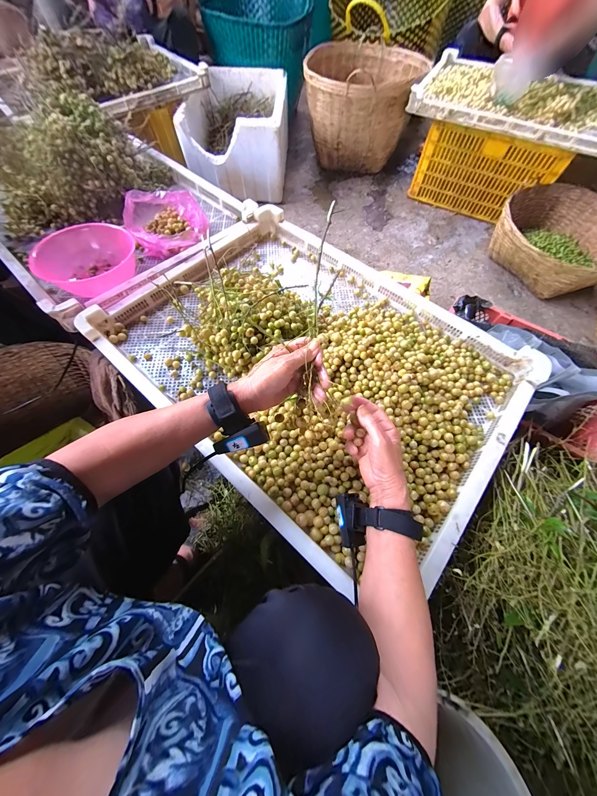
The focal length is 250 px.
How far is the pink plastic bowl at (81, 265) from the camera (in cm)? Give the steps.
Opposite edges: (27, 261), (135, 261)
Real size: about 26.3 cm
Size in the image = 135 - 27 = 108 px
Distance = focal length * real size / size in the image = 250 * 26.3 / 108 = 60.9 cm
